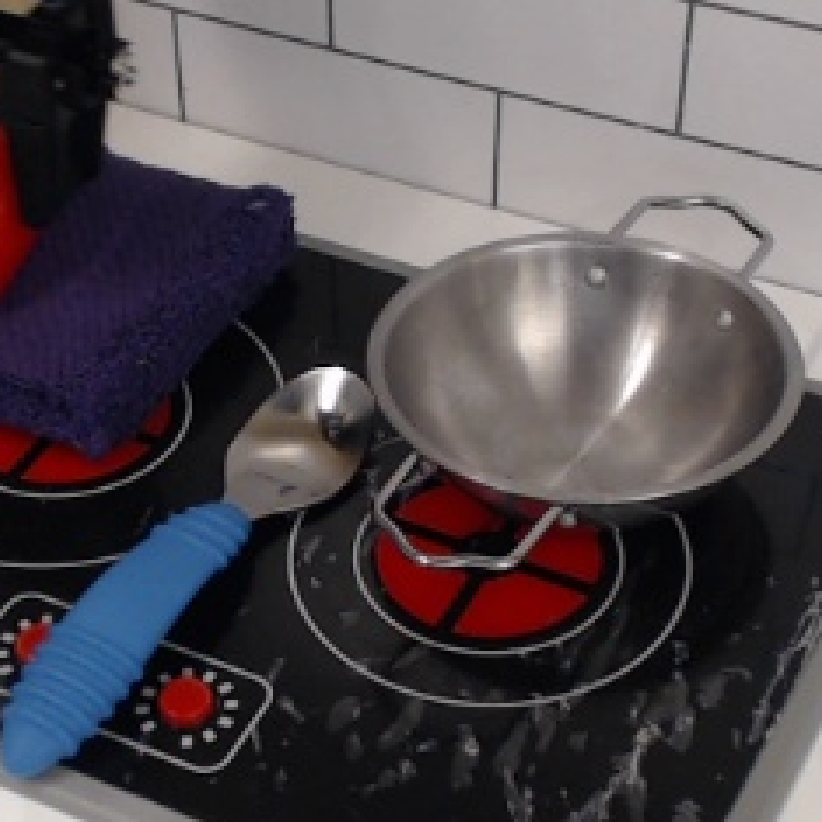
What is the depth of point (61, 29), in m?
0.478
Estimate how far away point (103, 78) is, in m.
0.483
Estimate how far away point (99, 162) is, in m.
0.521
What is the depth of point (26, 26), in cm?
49.2
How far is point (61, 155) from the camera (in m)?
0.496
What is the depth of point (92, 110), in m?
0.511
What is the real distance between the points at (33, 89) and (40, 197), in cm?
3.1
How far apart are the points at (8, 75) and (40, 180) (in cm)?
2.8
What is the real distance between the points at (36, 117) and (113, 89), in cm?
1.9
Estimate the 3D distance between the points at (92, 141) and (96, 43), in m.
0.040
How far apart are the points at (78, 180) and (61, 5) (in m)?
0.050
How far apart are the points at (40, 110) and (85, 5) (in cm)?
2.6
